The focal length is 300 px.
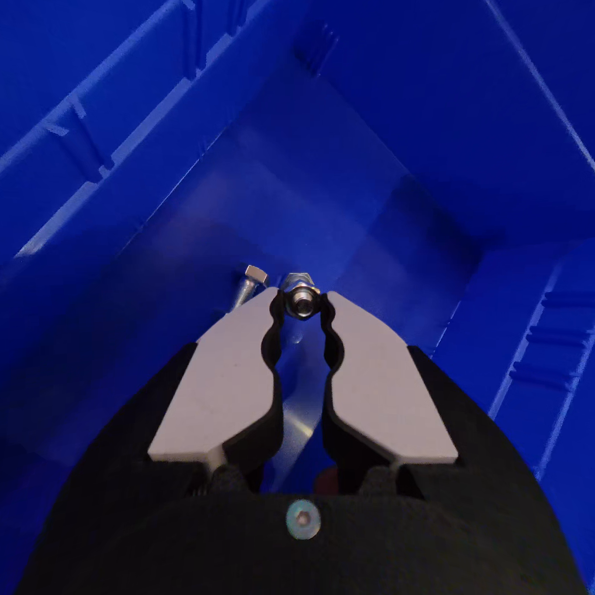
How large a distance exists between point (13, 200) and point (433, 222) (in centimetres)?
20.9

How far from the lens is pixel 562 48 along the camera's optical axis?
11.7 centimetres

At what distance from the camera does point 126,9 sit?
68mm

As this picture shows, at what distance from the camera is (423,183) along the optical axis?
0.657ft

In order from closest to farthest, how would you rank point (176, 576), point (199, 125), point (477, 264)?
1. point (176, 576)
2. point (199, 125)
3. point (477, 264)

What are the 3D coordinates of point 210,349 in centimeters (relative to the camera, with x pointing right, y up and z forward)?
(-2.7, -1.7, 9.2)

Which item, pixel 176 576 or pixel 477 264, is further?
pixel 477 264

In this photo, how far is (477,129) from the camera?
0.156 m

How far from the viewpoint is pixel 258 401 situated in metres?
0.074

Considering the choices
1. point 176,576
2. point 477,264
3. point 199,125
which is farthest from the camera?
point 477,264

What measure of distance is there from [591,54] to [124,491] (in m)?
0.201

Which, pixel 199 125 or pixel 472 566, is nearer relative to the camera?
pixel 472 566

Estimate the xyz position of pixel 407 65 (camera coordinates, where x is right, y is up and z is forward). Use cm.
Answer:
(5.4, 11.2, 15.0)

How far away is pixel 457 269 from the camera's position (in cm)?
21.1

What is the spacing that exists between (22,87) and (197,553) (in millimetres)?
88

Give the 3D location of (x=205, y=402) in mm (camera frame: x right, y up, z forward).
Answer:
(-23, -27, 74)

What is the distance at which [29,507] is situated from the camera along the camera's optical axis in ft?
0.399

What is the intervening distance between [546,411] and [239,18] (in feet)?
0.659

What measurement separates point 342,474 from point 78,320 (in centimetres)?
13.7

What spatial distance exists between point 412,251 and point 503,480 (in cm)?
15.9

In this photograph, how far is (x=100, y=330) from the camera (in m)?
0.134

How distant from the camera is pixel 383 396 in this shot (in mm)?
76
